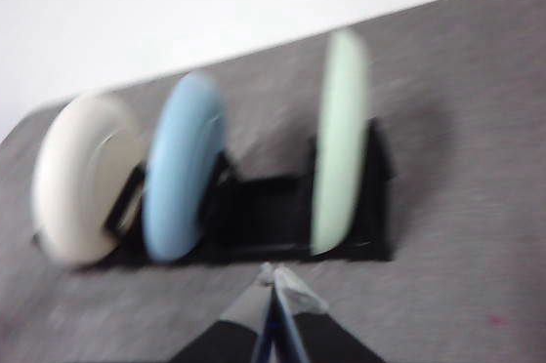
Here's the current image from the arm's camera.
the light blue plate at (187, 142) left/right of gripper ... left
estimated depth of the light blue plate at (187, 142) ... 37.3 cm
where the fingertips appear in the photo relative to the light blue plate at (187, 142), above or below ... below
